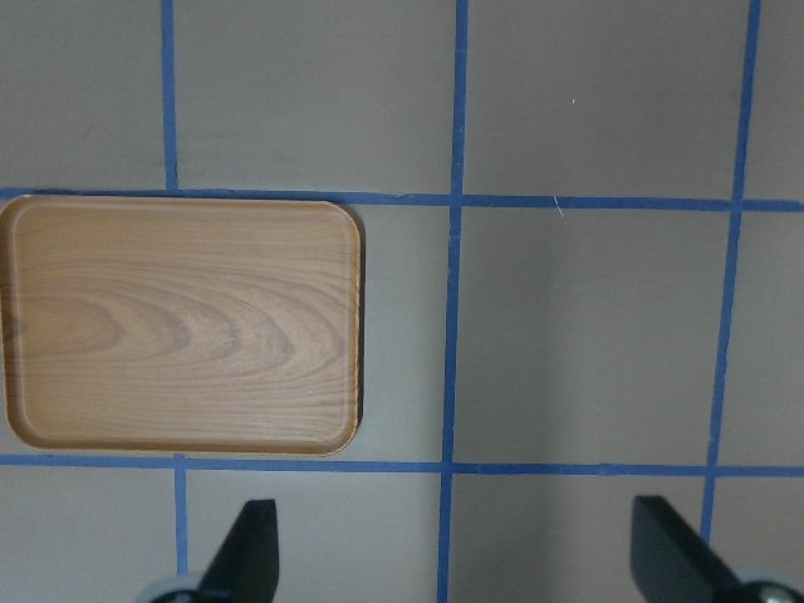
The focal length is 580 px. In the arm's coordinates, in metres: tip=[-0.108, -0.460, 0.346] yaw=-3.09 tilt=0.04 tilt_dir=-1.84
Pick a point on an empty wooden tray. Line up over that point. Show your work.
Empty wooden tray: pixel (184, 320)
Spot straight below the gripper: (417, 338)
Error right in the image ≈ -0.206 m
Error up in the image ≈ 0.020 m
Image right, in the arm's axes = (cos(yaw), sin(yaw)) = (cos(-3.09), sin(-3.09)) = (-0.999, -0.052)
Image up, in the arm's axes = (-sin(yaw), cos(yaw)) = (0.052, -0.999)
Move = error right × image right + error up × image up = -0.206 × (-0.999, -0.052) + 0.020 × (0.052, -0.999) = (0.207, -0.009) m
Target = tip + move = (-0.108, -0.460) + (0.207, -0.009) = (0.099, -0.469) m
Distance to move = √(0.207² + (-0.009)²) = 0.207 m
Already lined up (within 0.02 m)? 0.207 ≥ 0.02, so no
